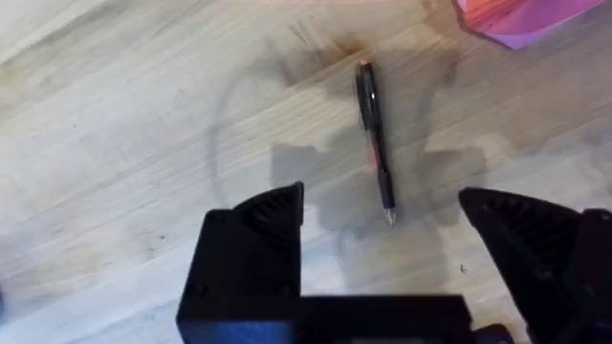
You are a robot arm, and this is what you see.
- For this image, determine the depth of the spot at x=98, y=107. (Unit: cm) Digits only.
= 32.8
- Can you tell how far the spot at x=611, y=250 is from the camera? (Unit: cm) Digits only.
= 15.0
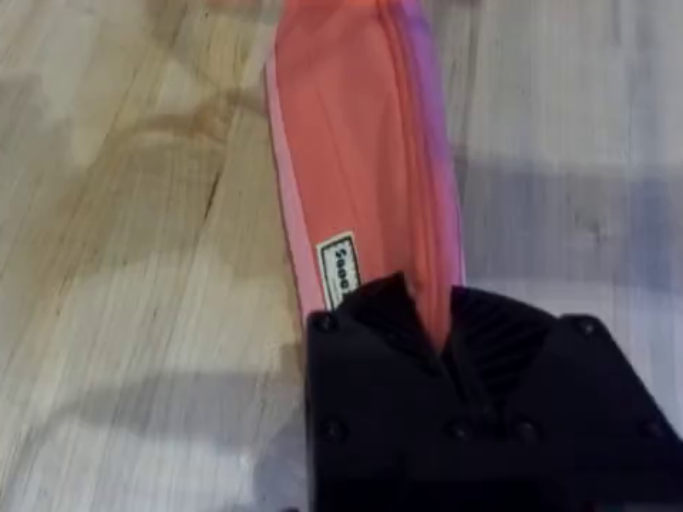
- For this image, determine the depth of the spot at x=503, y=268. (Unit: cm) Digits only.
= 28.3
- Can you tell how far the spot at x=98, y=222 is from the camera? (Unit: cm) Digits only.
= 26.4
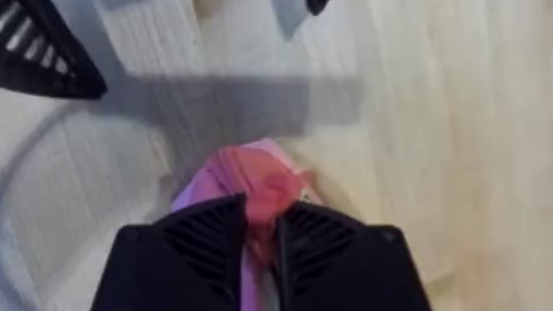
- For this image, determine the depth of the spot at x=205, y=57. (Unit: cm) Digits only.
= 26.7
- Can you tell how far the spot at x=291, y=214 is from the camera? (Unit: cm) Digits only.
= 18.1
